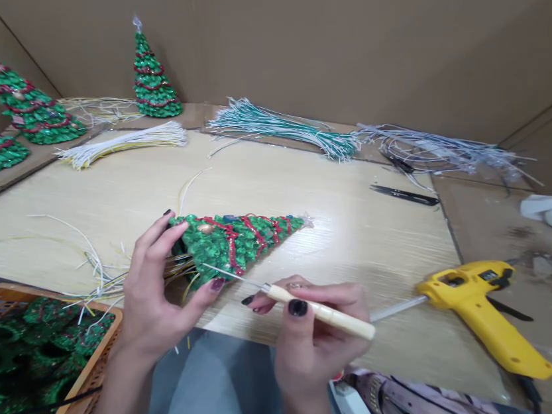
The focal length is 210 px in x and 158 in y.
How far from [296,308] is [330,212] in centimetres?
22.8

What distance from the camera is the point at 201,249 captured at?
15.7 centimetres

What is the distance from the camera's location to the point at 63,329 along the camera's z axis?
1.946 feet

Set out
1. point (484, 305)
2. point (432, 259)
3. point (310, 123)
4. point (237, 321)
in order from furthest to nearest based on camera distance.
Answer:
point (310, 123), point (432, 259), point (484, 305), point (237, 321)

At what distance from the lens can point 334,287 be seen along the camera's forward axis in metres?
0.139

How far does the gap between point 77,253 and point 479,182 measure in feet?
2.161

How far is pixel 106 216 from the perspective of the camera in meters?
0.263

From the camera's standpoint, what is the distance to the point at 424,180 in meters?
0.422

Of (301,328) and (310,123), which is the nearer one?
(301,328)

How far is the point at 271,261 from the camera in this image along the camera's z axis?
25.6 cm

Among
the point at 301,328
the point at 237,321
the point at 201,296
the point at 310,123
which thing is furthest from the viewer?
the point at 310,123

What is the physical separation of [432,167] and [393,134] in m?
0.137

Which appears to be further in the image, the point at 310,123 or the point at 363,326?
the point at 310,123

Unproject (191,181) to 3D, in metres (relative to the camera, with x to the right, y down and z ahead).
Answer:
(-0.145, -0.056, 0.338)

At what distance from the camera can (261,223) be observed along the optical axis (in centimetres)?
22.9

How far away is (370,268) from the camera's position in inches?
10.66

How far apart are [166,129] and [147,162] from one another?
0.109m

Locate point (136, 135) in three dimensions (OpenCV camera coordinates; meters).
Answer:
(-0.271, -0.184, 0.379)

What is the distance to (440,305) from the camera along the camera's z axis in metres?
0.237

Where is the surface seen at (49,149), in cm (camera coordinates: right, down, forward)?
(-41.5, -14.1, 33.6)

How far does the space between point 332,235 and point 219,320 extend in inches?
7.64

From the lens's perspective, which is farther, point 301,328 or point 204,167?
point 204,167

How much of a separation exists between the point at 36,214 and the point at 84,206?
61 mm
